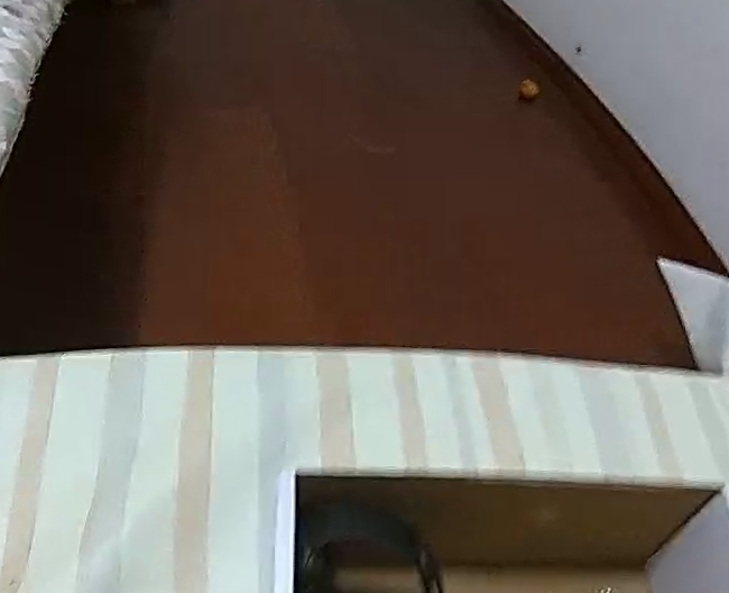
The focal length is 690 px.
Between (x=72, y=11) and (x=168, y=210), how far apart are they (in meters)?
1.16

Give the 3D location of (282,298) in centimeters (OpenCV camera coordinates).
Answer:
(-12.0, 0.3, 101.4)

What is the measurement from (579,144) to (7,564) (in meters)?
1.50

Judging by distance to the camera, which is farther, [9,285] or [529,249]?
[529,249]

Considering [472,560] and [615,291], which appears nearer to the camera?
[472,560]

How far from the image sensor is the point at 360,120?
142.7cm

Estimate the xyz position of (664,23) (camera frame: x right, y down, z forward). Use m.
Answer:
(0.622, -0.586, 1.233)

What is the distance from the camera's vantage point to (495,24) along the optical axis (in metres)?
2.01

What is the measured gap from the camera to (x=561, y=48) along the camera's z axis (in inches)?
66.50

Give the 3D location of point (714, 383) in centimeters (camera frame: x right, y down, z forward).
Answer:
(21.8, 3.7, 38.7)

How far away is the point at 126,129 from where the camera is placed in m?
1.33

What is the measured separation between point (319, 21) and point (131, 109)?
27.02 inches

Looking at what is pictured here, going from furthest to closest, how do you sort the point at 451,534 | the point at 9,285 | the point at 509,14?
the point at 509,14 → the point at 9,285 → the point at 451,534

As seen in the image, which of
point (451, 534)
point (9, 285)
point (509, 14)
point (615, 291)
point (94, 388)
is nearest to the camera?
point (451, 534)

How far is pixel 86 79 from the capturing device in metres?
1.50

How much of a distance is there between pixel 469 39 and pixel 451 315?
115.0 centimetres

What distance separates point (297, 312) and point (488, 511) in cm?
76.7

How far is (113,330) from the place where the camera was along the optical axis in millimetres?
929

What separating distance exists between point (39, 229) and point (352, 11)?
4.041 feet

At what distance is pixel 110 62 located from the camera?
157.2 cm

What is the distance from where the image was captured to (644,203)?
1379mm

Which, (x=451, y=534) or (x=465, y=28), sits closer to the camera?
(x=451, y=534)

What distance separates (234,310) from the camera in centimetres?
98.4
